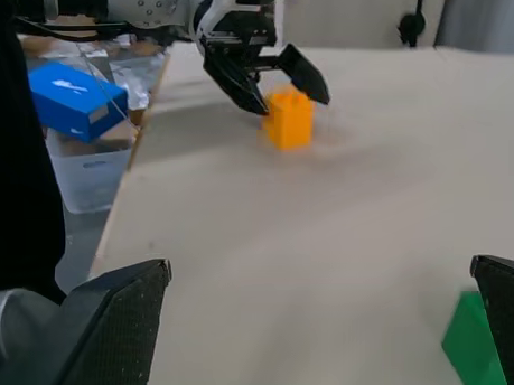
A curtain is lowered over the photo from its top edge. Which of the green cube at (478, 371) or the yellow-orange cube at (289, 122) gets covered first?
The yellow-orange cube
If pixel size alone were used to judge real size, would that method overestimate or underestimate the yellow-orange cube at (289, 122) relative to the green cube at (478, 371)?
Underestimate
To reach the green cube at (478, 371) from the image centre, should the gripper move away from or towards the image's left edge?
Away from
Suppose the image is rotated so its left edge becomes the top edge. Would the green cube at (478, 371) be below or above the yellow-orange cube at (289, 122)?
Below
